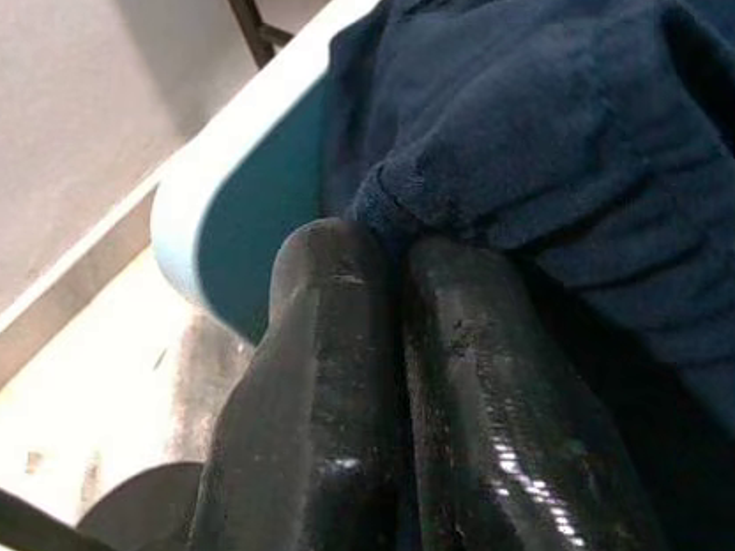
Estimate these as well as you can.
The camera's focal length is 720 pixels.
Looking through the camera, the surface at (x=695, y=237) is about 81 millimetres away.
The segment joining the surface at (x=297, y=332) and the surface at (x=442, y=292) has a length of 18 millimetres.
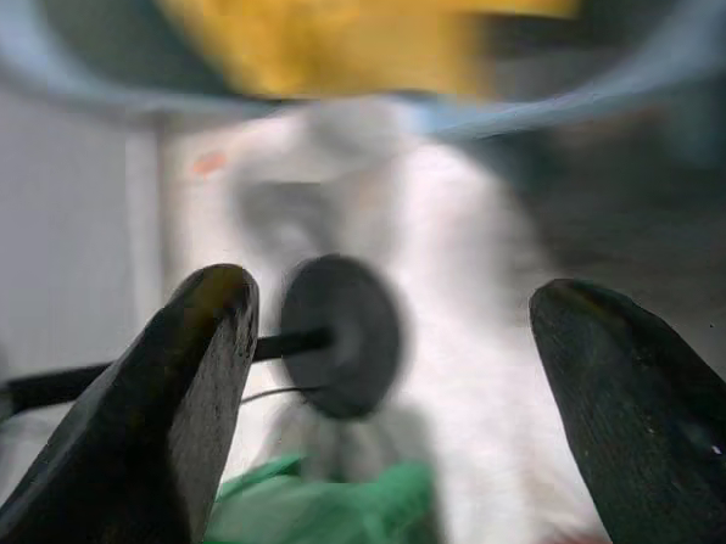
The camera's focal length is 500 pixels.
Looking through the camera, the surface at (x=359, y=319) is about 807 millimetres away.
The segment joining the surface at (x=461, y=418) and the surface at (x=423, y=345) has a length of 121 millimetres.
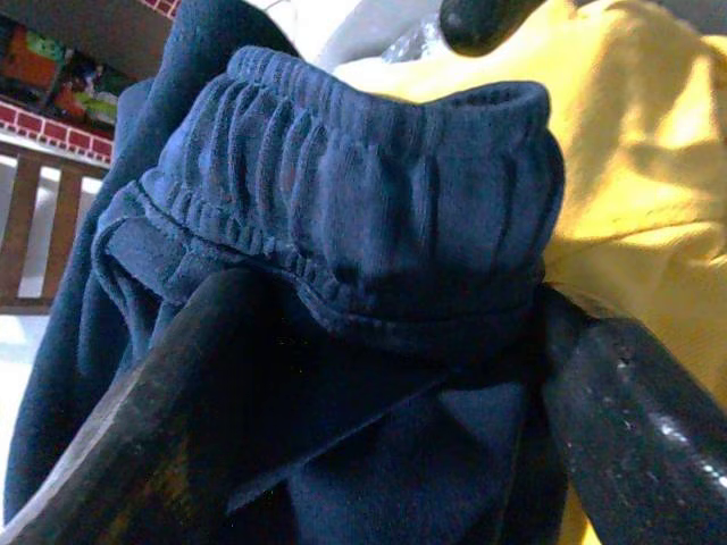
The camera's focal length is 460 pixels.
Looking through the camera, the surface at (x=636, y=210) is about 106 millimetres away.
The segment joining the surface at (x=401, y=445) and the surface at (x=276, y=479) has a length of 23 millimetres.
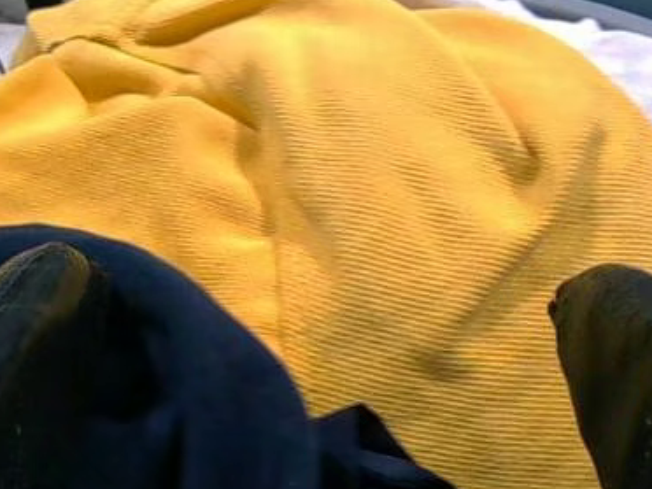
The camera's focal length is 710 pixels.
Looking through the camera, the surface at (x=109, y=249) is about 110 millimetres away.
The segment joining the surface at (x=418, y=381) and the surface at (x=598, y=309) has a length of 43 millimetres.
